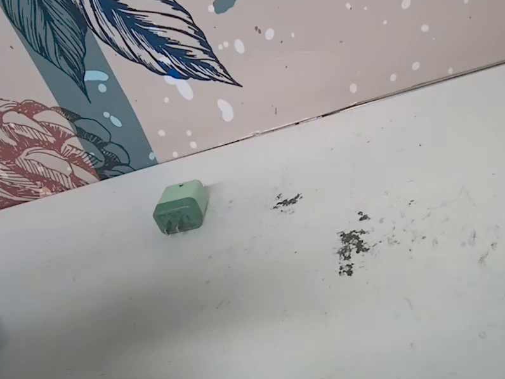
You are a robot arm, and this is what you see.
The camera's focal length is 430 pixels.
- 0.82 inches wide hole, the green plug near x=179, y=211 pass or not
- no
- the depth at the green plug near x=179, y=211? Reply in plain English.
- The camera sees the green plug near x=179, y=211 at a depth of 40.0 centimeters.
